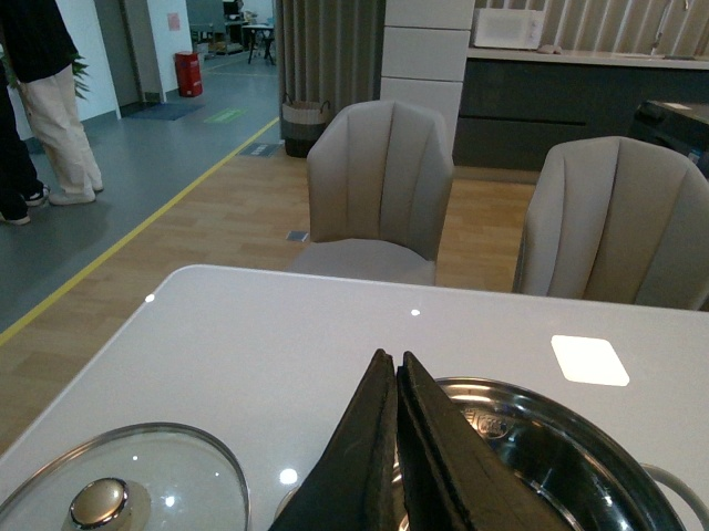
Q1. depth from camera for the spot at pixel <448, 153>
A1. roughly 1352mm

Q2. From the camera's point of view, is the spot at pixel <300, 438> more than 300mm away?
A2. yes

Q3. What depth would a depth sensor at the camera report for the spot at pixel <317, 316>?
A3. roughly 706mm

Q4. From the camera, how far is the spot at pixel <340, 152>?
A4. roughly 1463mm

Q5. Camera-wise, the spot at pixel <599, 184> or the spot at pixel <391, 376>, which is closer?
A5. the spot at pixel <391, 376>

